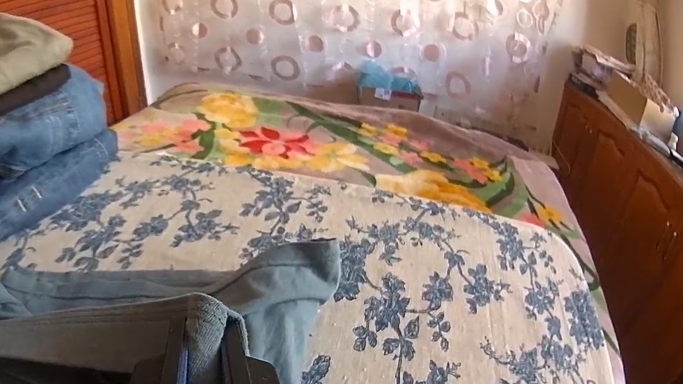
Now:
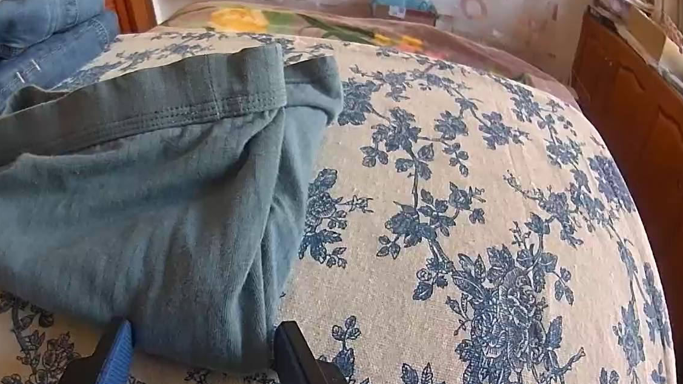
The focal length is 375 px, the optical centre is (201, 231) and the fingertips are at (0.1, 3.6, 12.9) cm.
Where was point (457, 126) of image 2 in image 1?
[444, 291]
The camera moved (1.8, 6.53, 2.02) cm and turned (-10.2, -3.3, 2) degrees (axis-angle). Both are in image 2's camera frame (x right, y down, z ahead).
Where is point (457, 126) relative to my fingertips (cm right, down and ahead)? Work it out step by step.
Match in image 1: (444, 291)
Lens distortion: too large to triangulate
Estimated depth ≈ 19.5 cm
Right of the camera ≈ 16.7 cm
Down from the camera ≈ -6.8 cm
Offset = (right, down, depth) - fingertips = (16.7, -6.8, 19.5) - (0.1, 3.6, 12.9) = (16.6, -10.4, 6.6) cm
Would closing now pinch that exact spot? no
